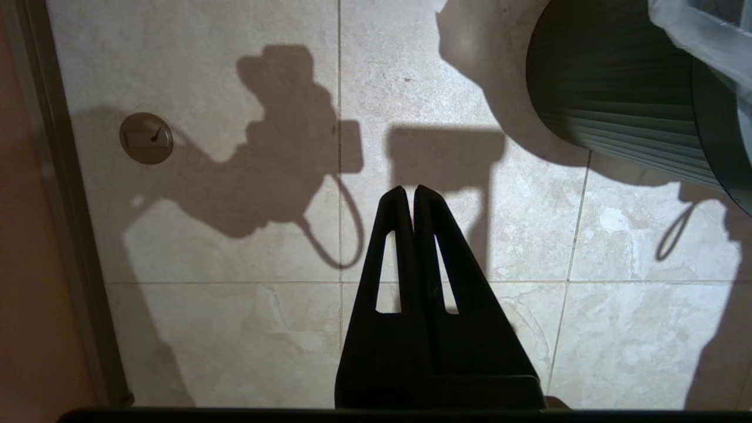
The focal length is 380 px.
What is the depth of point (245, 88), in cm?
43.0
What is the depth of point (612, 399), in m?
0.567
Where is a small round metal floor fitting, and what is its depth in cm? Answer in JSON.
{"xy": [144, 130], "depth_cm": 43.6}
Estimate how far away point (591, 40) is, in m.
0.313
